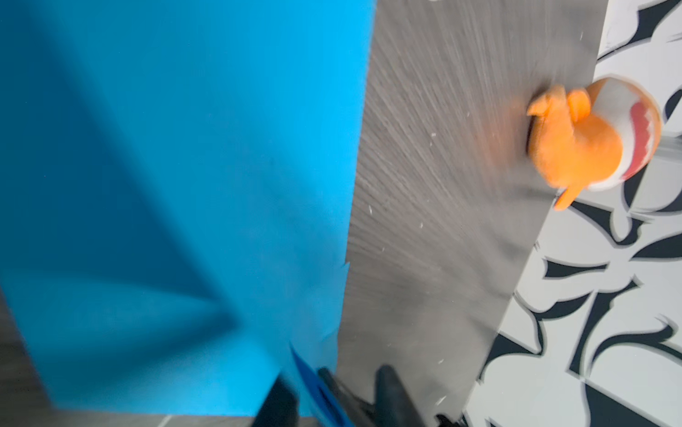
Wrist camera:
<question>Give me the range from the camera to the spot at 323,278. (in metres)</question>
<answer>0.134 metres.</answer>
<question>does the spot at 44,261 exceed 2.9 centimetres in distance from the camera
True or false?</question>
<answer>True.</answer>
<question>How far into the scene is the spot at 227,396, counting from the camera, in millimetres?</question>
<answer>113 millimetres.</answer>
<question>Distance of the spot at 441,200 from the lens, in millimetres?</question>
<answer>206 millimetres.</answer>
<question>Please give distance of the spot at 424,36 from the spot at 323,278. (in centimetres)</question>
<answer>10.7 centimetres.</answer>
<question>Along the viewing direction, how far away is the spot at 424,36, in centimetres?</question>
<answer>13.3 centimetres.</answer>
